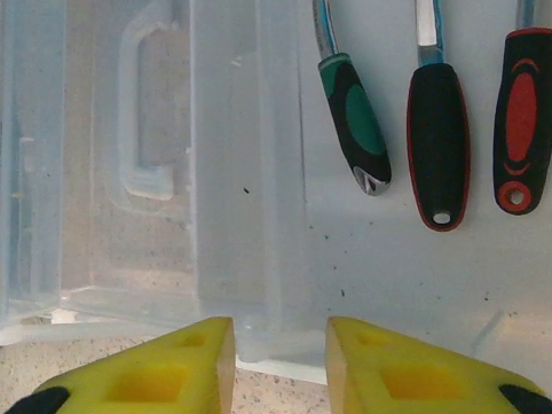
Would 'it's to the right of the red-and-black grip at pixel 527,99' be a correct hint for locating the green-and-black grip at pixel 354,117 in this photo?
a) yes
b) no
b
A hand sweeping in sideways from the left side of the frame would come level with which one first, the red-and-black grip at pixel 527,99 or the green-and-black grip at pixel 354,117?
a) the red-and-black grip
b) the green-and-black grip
b
